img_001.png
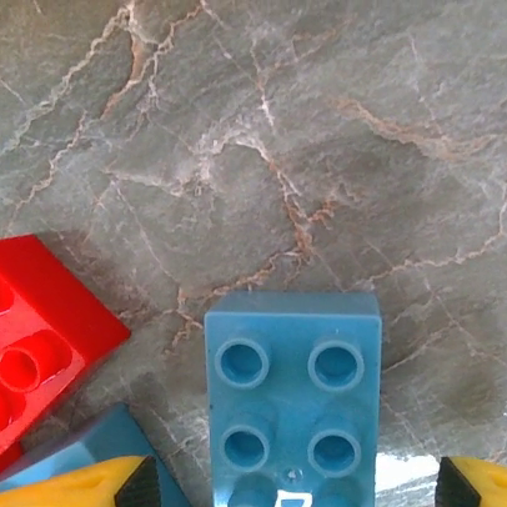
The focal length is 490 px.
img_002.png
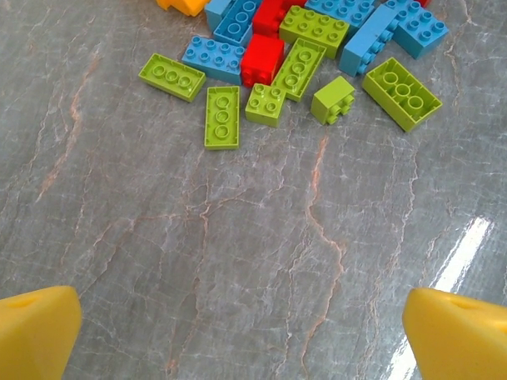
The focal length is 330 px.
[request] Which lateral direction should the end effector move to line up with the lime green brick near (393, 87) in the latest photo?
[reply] Right.
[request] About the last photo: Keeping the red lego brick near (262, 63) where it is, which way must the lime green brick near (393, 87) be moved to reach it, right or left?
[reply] Left.
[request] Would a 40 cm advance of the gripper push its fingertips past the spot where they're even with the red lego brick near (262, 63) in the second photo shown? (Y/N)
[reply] Y.
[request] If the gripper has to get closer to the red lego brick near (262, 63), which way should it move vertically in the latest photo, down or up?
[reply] Up.
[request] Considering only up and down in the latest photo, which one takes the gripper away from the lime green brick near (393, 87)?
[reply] Down.
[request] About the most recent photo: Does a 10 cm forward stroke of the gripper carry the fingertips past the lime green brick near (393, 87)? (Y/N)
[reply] N.
